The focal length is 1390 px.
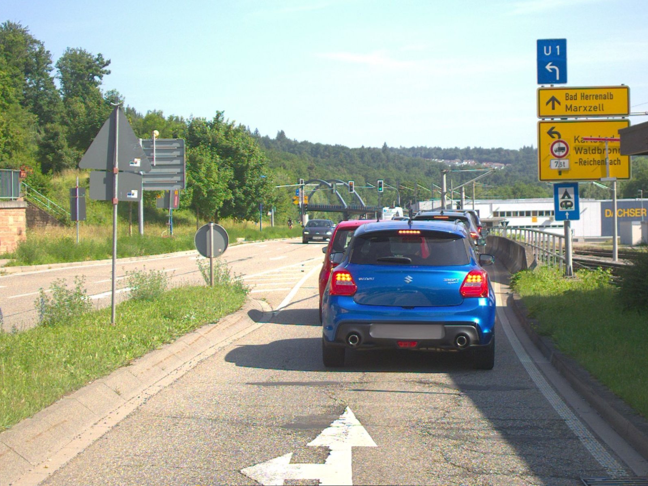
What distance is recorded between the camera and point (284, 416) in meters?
10.3

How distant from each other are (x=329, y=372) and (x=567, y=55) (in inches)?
612

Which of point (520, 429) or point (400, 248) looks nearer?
point (520, 429)

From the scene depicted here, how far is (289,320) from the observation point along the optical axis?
62.7 ft

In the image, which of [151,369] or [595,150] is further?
[595,150]

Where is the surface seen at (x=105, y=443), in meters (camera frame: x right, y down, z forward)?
(-1.43, 1.31, 9.12)

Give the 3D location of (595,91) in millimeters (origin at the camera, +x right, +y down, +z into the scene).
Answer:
(5304, -2942, 27063)

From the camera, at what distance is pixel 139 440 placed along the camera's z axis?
913cm

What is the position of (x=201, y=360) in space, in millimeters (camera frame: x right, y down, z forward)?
(-1247, 1192, 14168)

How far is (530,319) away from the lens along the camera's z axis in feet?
64.9

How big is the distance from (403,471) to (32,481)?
2159 millimetres

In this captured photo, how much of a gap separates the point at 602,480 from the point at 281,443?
2204mm

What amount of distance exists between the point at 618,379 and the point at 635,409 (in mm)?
1609

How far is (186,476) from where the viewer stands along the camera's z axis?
8005mm

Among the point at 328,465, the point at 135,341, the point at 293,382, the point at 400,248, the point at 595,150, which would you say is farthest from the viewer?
the point at 595,150

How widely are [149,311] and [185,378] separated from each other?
485 cm

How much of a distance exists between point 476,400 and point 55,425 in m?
3.74

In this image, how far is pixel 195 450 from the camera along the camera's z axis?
29.0 feet

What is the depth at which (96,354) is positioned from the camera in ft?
40.0

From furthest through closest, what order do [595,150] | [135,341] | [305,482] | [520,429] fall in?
[595,150] → [135,341] → [520,429] → [305,482]

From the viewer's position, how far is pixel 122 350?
42.5 ft

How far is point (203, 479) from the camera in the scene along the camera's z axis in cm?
785

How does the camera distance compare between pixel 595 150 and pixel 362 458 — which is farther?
pixel 595 150
